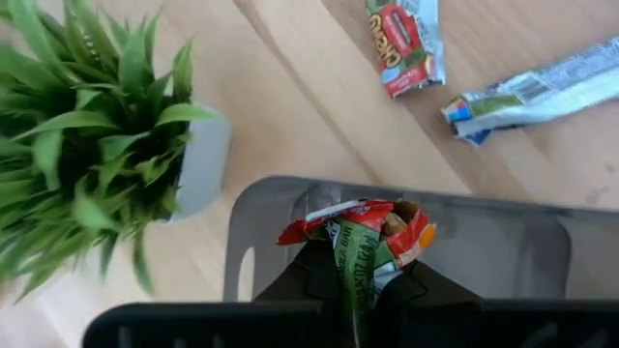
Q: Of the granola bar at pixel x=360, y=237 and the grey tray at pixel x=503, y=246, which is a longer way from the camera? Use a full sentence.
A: Of the granola bar at pixel x=360, y=237 and the grey tray at pixel x=503, y=246, the camera is farther from the grey tray.
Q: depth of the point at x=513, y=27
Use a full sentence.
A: The point at x=513, y=27 lies at roughly 191 mm from the camera.
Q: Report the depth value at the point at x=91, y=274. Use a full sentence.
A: Relative to the camera, the point at x=91, y=274 sits at a depth of 251 mm.
